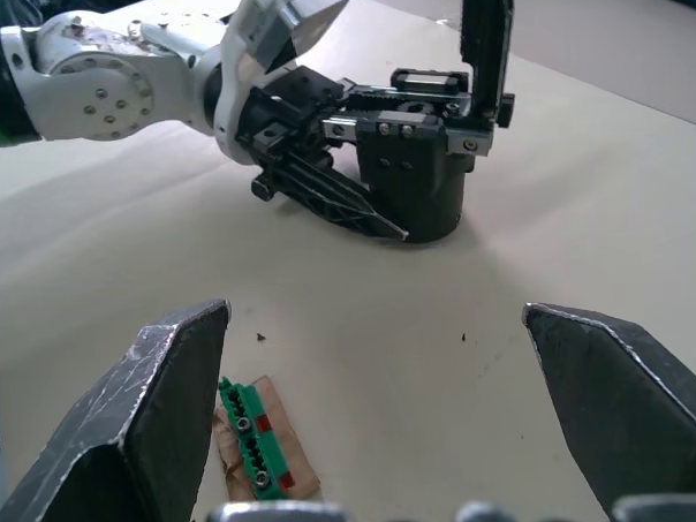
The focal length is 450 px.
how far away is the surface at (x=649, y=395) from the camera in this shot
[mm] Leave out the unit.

65

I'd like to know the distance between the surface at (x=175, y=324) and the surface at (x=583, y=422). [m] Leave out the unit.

0.076

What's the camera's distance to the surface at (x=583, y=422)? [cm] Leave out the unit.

8.2

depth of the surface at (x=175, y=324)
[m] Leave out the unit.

0.080

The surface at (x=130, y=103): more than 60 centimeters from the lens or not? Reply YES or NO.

NO.

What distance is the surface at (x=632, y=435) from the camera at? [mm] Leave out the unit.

69

